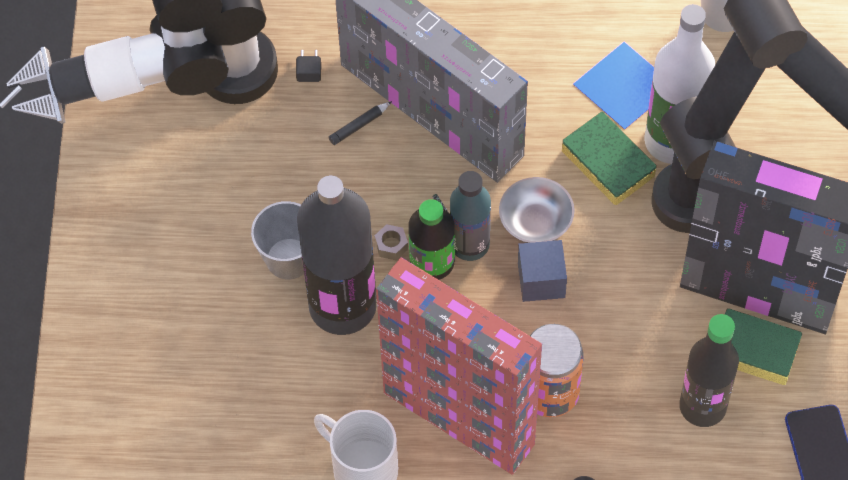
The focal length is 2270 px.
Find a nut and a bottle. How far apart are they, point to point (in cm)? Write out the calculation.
Nut: pixel (387, 234), depth ≈ 295.9 cm
Bottle: pixel (432, 239), depth ≈ 284.8 cm
Difference across the image ≈ 5.9 cm
Depth difference = 295.9 - 284.8 = 11.1 cm
Distance = √(difference across the image² + depth difference²) = √(5.9² + 11.1²) = 12.6 cm
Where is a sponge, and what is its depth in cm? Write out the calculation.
Position in the image: (764, 346)
Edges: (747, 372), (765, 320)
Apparent size = √((765 - 747)² + (372 - 320)²) = 55 px
Physical size ≈ 7.1 cm
Depth = focal length · physical size / apparent size = 2270 · 7.1 / 55 = 293.0 cm
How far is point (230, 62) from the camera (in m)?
3.013
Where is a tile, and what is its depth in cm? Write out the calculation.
Position in the image: (619, 85)
Edges: (599, 63), (648, 106)
Apparent size = √((648 - 599)² + (106 - 63)²) = 65 px
Physical size ≈ 9.3 cm
Depth = focal length · physical size / apparent size = 2270 · 9.3 / 65 = 324.8 cm
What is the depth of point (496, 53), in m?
3.099
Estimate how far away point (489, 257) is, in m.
2.953
